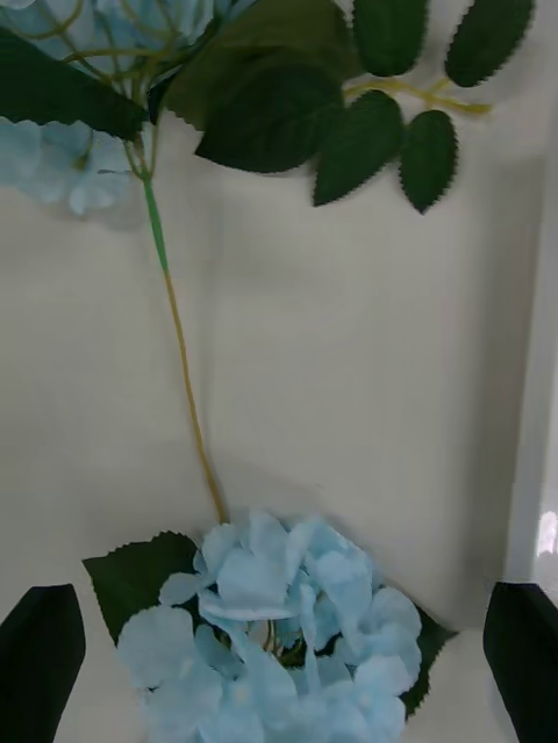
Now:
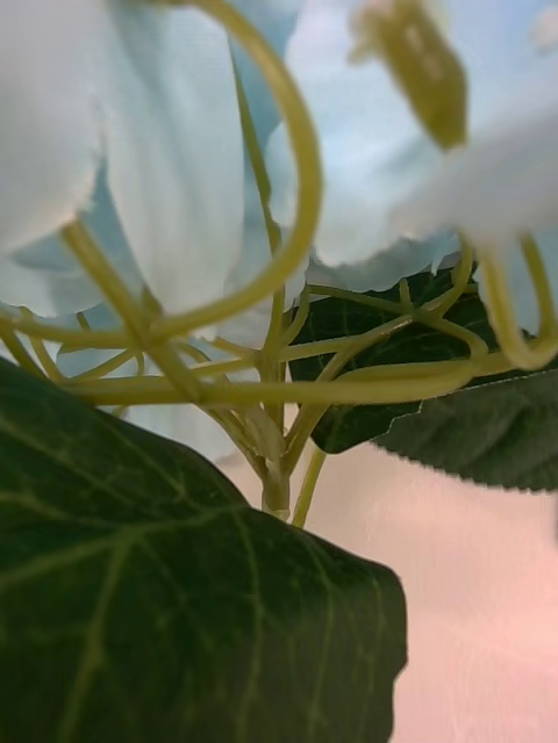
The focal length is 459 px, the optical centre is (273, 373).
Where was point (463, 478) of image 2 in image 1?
[254, 171]
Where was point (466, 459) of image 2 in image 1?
[251, 159]
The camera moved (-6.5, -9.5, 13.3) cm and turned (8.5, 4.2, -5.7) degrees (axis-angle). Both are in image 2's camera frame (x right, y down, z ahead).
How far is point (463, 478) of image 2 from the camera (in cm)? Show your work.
Same point in image 1: (254, 171)
Lens distortion: small
With the camera's turn undone = (254, 171) rotated by (-8.5, -4.2, 5.7) degrees = (238, 245)
Shift in y = 245 − 478 = -233 px
Pixels from centre = 245 − 373 = -128 px
Depth = (focal length × move down − pixels from centre × move ahead) ÷ shift = (459 × (-9.5) − (-128) × 13.3) ÷ (-233) = (-4360.5 − (-1702.4)) ÷ (-233) = -2658.1 ÷ (-233) = 11.4 cm
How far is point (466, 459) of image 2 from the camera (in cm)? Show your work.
Same point in image 1: (251, 159)
Lens distortion: small
With the camera's turn undone = (251, 159) rotated by (-8.5, -4.2, 5.7) degrees = (236, 234)
Shift in x = 236 − 466 = -230 px
Pixels from centre = 236 − 273 = -37 px
Depth = (focal length × move right − pixels from centre × move ahead) ÷ shift = (459 × (-6.5) − (-37) × 13.3) ÷ (-230) = (-2983.5 − (-492.1)) ÷ (-230) = -2491.4 ÷ (-230) = 10.8 cm
